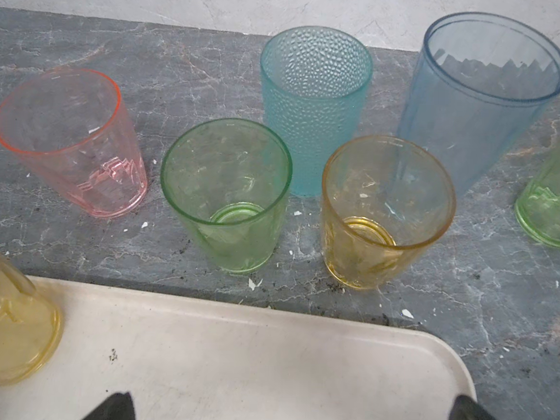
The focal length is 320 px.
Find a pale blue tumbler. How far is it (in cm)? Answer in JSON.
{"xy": [316, 63], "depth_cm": 25.3}
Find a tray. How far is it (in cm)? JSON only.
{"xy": [293, 410], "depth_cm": 21.8}
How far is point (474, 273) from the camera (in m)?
0.275
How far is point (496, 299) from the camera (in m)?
0.264
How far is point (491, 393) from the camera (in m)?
0.230
